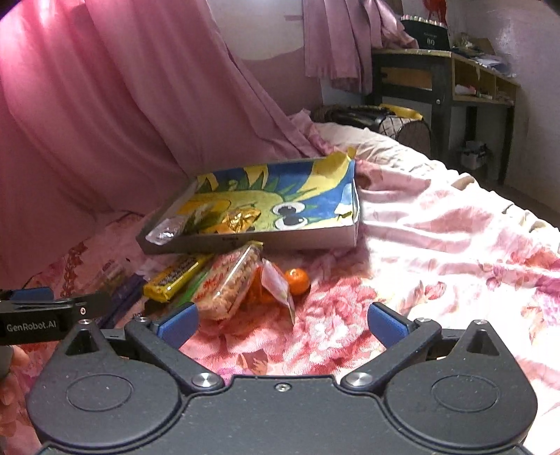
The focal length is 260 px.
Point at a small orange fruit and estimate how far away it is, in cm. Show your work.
Location: (296, 277)
Opposite edges: (293, 269), (302, 293)
Size in the image = sqrt((302 - 293)^2 + (293 - 269)^2) = 26 px
Real size ≈ 3.1 cm
Depth = focal length * real size / size in the image = 260 * 3.1 / 26 = 31.0 cm
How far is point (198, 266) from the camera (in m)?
0.35
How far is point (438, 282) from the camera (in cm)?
28.3
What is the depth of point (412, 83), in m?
0.67
